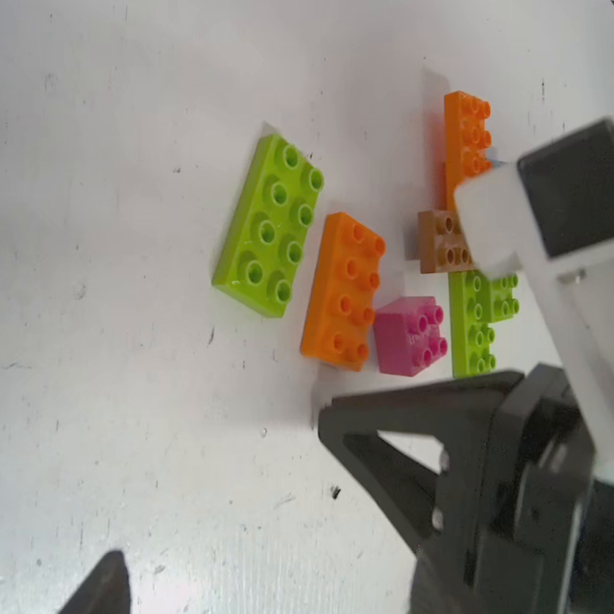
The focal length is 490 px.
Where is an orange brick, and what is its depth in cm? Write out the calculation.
Pixel: (348, 262)
Opposite edges: (332, 363), (359, 224)
Apparent span = √((359 − 332)² + (363 − 224)²) = 142 px
True span ≈ 6.2 cm
Depth = focal length × true span ÷ apparent span = 490 × 6.2 ÷ 142 = 21.4 cm
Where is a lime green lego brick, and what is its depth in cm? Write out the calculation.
Pixel: (275, 210)
Opposite edges: (246, 305), (298, 149)
Apparent span = √((298 − 246)² + (305 − 149)²) = 164 px
True span ≈ 6.5 cm
Depth = focal length × true span ÷ apparent span = 490 × 6.5 ÷ 164 = 19.4 cm
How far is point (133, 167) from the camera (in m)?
0.170
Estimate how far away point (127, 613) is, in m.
0.085
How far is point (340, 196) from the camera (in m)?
0.242
